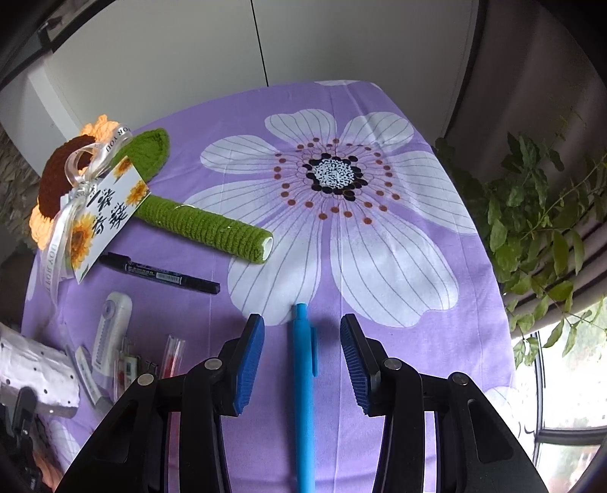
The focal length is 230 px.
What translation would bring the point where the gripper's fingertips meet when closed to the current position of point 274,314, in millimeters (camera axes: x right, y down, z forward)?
(-18, -3, 11)

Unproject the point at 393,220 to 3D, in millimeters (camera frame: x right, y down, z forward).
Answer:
(68, -29, 163)

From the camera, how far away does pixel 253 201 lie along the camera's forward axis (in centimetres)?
17.9

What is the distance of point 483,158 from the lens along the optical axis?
499mm

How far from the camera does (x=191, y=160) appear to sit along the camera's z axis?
214 millimetres

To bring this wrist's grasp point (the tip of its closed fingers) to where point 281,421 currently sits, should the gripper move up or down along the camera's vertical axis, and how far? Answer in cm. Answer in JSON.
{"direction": "down", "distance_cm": 5.7}

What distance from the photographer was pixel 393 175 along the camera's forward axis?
0.182 metres

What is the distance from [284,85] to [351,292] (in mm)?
314

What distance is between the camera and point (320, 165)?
19.0 centimetres

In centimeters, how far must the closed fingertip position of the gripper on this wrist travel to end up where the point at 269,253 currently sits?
5.3

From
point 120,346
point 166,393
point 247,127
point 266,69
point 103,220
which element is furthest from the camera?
point 266,69

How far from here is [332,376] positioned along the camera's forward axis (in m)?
0.122

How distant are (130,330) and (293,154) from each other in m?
0.205

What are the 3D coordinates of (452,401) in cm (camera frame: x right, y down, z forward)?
(4.9, 4.6, 5.4)

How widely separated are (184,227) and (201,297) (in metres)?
0.051

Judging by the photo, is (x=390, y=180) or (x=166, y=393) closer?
(x=166, y=393)

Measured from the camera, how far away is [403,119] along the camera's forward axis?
217 millimetres

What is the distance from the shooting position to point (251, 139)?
8.59 inches

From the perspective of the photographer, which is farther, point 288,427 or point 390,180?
point 390,180

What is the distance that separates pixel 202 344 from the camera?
0.441 feet

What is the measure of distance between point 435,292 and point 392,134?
168 millimetres

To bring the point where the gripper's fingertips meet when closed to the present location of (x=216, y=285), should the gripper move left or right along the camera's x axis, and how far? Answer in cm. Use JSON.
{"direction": "left", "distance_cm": 5.7}

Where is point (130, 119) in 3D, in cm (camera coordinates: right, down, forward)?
(-45.2, -36.9, 41.0)

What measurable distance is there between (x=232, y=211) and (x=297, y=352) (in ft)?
0.382

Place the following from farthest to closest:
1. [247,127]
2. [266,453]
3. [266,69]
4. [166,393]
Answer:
[266,69] > [247,127] > [266,453] > [166,393]

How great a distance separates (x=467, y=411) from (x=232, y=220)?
159 millimetres

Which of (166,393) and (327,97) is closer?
(166,393)
